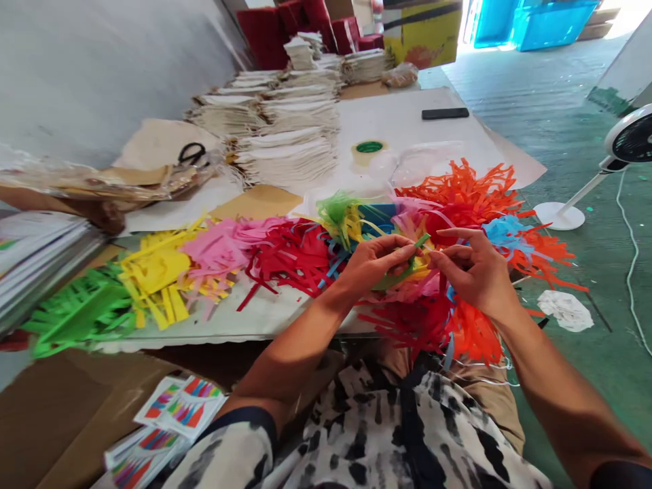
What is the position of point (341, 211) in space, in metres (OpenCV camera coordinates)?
(0.032, -0.080, 0.404)

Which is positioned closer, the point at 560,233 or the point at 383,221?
the point at 383,221

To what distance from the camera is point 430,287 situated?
320mm

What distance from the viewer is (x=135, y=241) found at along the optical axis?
27.92 inches

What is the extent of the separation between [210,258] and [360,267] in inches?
14.61

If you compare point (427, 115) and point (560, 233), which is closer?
point (427, 115)

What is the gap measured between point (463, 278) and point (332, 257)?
10.04 inches

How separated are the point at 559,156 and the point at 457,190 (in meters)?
2.038

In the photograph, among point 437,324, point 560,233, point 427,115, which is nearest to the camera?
point 437,324

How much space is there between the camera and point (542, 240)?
30.9cm

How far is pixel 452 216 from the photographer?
366mm

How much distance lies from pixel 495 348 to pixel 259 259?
17.94 inches

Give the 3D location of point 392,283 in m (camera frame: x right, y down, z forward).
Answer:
(0.105, 0.082, 0.320)

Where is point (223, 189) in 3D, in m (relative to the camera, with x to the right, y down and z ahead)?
(-0.300, -0.227, 0.777)

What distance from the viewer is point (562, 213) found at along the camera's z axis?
104.7 centimetres

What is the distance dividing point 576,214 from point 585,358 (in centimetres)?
110.5

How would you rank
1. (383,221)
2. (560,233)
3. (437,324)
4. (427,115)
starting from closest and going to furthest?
(437,324) → (383,221) → (427,115) → (560,233)

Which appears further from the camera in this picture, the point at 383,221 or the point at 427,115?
the point at 427,115

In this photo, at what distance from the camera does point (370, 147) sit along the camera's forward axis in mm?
628

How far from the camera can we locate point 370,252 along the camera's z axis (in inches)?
11.07

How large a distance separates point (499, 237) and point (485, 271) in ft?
0.556

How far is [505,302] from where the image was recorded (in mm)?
194

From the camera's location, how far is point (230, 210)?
63.5 cm
